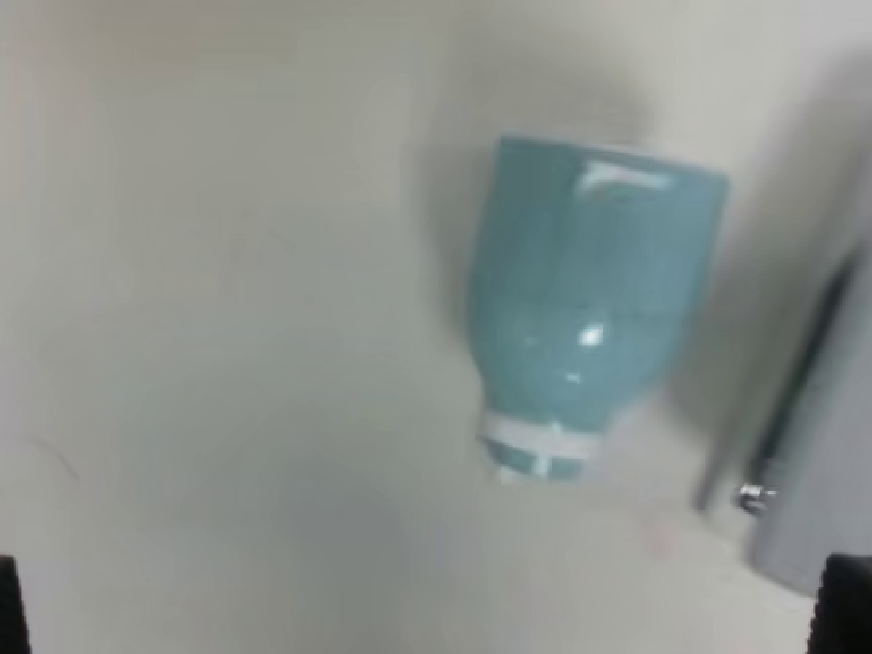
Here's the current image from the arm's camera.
Question: Determine whether the sharpener is wider than 30 millimetres. Write 1 for yes and 0 for no.
Answer: 1

Question: Please tell me the depth of the grey stapler as seen from the camera. I need it in mm.
Answer: about 228 millimetres

